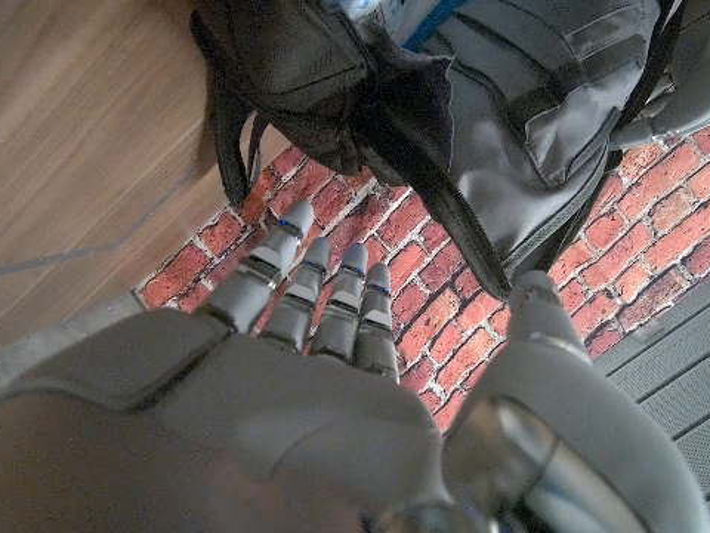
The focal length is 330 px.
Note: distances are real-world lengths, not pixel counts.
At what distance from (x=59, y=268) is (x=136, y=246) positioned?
0.137m

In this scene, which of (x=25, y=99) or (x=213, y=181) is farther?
(x=213, y=181)

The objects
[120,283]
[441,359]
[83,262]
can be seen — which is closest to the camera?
[83,262]

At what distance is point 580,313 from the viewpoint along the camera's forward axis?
76.1cm

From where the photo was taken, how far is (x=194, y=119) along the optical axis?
1.235ft

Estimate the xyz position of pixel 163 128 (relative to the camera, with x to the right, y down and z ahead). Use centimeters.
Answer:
(-19.2, -12.9, 34.9)

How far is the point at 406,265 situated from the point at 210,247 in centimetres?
45.4

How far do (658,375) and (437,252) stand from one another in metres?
1.341

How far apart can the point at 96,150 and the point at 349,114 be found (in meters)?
0.230

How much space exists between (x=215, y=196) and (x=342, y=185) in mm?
250

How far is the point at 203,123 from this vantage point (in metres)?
0.396

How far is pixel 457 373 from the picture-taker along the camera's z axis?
795mm

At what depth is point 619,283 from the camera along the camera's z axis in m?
0.745

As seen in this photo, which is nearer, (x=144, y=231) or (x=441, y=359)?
(x=144, y=231)

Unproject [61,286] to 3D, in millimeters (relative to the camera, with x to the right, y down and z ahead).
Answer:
(-417, 27, 494)

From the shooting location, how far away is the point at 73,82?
0.237 m

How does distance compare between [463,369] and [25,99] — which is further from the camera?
[463,369]

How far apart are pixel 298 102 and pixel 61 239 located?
0.352 meters

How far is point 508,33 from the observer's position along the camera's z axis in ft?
0.781

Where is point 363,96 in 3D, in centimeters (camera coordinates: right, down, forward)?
(0.7, -11.4, 24.4)

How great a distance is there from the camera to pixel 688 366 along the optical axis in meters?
1.273

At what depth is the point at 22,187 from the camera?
0.939ft

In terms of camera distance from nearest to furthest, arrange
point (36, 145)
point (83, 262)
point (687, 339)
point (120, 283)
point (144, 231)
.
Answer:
point (36, 145), point (83, 262), point (144, 231), point (120, 283), point (687, 339)
